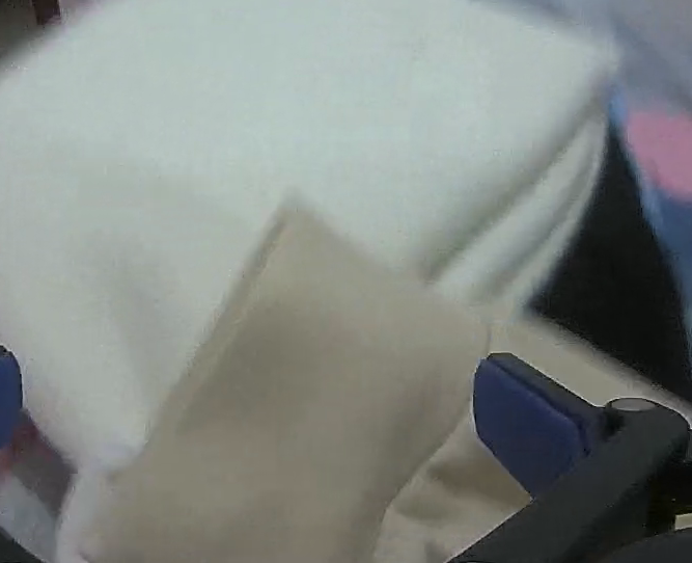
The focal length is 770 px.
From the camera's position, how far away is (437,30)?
29.6 centimetres

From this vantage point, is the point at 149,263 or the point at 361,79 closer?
the point at 149,263

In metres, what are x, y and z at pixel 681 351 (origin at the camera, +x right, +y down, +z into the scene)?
(0.136, 0.031, 0.295)

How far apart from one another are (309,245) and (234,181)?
5.5cm

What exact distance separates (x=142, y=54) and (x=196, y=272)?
0.100 metres

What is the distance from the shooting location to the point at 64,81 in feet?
0.870

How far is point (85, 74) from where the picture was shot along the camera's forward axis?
267 mm

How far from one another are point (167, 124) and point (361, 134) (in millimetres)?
65

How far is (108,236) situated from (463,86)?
13.3 cm

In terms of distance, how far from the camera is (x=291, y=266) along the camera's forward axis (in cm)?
18.7

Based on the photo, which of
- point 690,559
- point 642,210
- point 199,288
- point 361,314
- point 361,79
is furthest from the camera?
point 642,210

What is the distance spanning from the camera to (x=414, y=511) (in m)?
0.188

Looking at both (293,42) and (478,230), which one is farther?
(293,42)

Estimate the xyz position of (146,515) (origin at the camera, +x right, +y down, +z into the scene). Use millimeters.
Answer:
(-42, 52, 162)

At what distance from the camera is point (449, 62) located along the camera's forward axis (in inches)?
10.98

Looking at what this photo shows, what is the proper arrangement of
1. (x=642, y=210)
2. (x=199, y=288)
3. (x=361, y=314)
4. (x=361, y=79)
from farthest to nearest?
(x=642, y=210)
(x=361, y=79)
(x=199, y=288)
(x=361, y=314)

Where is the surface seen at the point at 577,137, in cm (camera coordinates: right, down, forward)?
(8.7, -5.1, 27.9)

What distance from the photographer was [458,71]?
275mm

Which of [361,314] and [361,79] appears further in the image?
[361,79]

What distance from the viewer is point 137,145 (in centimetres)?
24.6

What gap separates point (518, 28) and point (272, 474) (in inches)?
8.36

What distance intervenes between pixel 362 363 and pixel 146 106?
0.128m

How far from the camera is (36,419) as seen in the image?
0.212m
